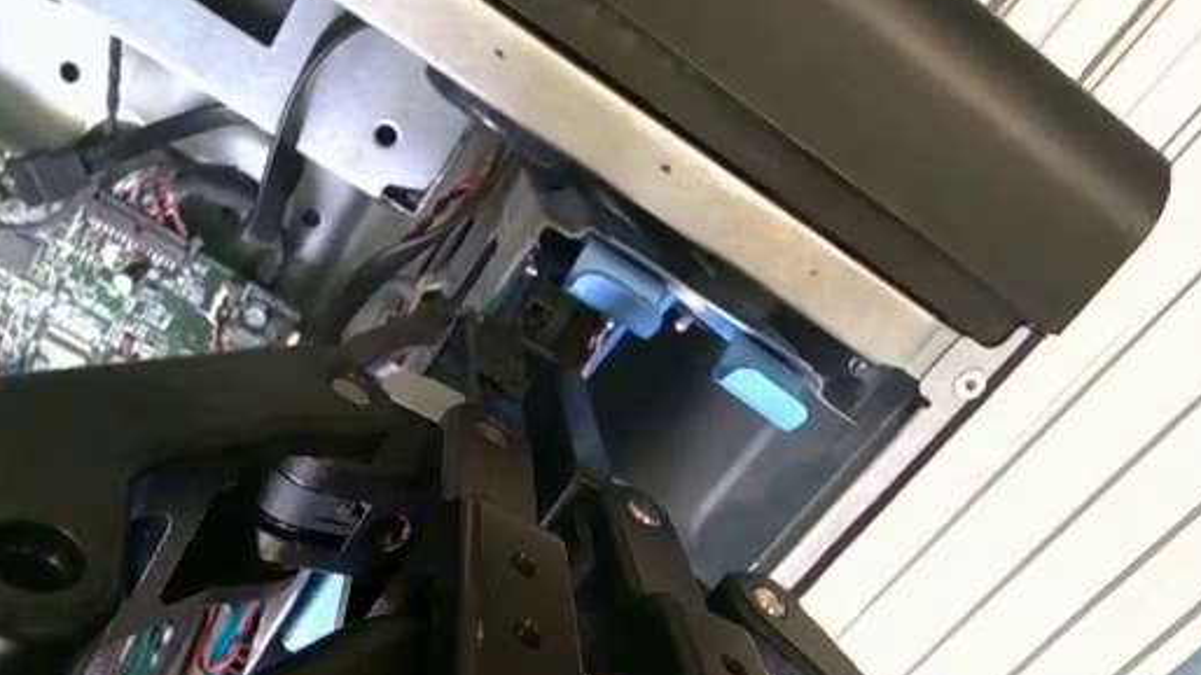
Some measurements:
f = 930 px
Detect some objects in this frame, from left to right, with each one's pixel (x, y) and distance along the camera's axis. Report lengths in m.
black cable: [113, 155], 0.254 m
black cable: [227, 188], 0.269 m
black cable: [281, 174], 0.198 m
black cable: [379, 269], 0.209 m

